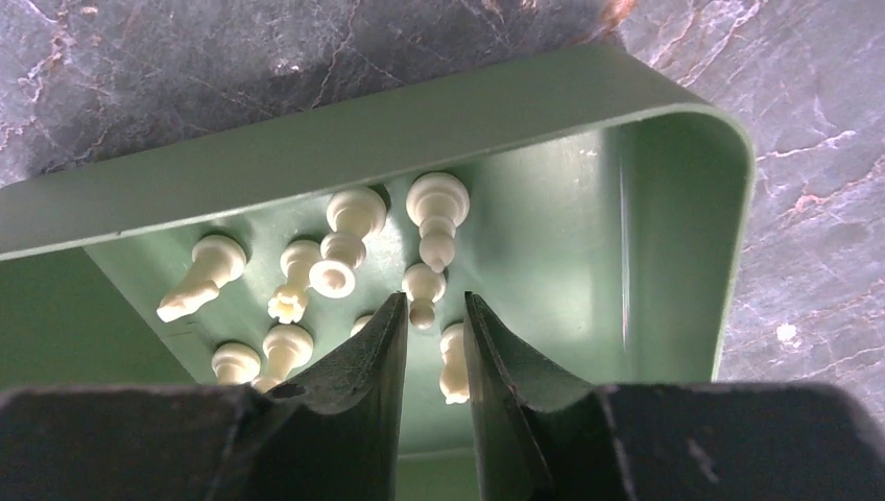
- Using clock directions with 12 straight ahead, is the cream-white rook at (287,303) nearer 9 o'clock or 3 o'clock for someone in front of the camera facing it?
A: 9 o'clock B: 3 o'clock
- B: 3 o'clock
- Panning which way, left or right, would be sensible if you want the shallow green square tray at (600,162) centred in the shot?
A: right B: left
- A: right
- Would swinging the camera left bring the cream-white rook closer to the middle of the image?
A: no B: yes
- B: yes
